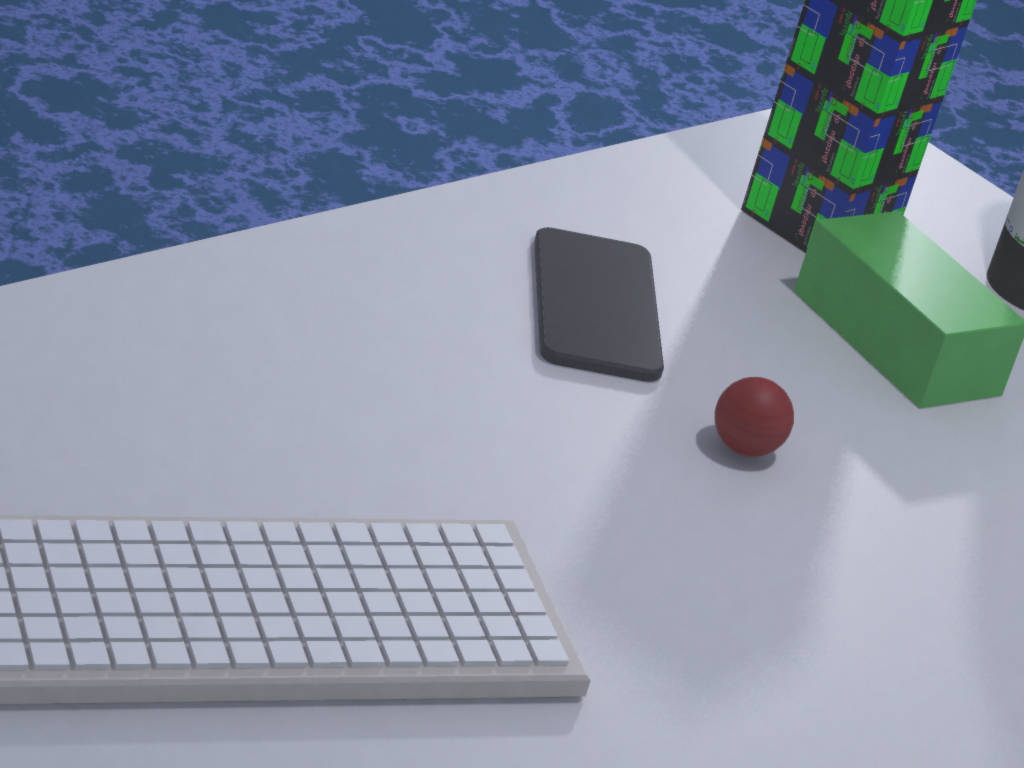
How far is the phone near <597, 305> from me, looking through this camera?
=> 177 centimetres
Check whether the distance from the camera to the spot at <423, 521> exceeds 80 centimetres. (Y/N)
=> Y
the camera and the spot at <217, 438> less than 70 centimetres apart? (Y/N)
=> N
